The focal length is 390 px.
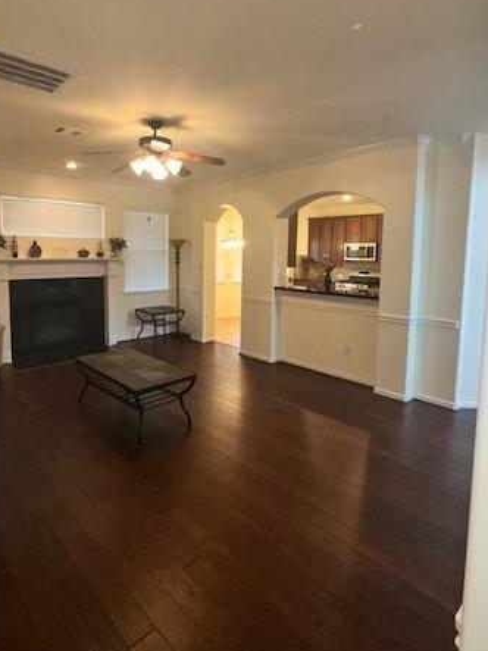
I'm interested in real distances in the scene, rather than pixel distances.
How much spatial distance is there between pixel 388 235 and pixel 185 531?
3365 millimetres

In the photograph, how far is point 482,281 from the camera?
4.03m

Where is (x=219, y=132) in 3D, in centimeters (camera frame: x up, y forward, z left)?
(185, 351, 24)

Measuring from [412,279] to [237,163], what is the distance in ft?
8.38

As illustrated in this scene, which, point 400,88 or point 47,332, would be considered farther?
point 47,332

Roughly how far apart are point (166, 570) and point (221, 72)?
2798 millimetres

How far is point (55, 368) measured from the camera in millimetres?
5055

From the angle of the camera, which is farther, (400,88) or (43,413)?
(43,413)

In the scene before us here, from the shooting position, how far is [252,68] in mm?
2240

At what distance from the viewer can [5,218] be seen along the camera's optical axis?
487 centimetres

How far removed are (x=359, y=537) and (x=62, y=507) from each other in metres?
1.71

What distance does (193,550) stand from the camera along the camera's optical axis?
83.6 inches

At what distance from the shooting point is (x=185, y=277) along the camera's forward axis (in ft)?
22.2

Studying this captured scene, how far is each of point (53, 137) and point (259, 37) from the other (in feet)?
8.57

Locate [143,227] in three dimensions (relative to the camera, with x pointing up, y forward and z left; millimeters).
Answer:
(1695, 6311, 1722)

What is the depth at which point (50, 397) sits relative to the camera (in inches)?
158

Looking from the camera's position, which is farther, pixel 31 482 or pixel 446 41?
pixel 31 482

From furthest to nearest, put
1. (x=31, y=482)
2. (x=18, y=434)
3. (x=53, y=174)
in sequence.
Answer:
1. (x=53, y=174)
2. (x=18, y=434)
3. (x=31, y=482)

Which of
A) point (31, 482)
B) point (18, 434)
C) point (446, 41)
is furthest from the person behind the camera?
point (18, 434)

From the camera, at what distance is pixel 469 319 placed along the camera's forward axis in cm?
400

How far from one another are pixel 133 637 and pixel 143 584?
247 mm

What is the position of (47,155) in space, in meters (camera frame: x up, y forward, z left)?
(2.04, 4.27, 2.34)

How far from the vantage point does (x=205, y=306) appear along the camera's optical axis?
6526 millimetres
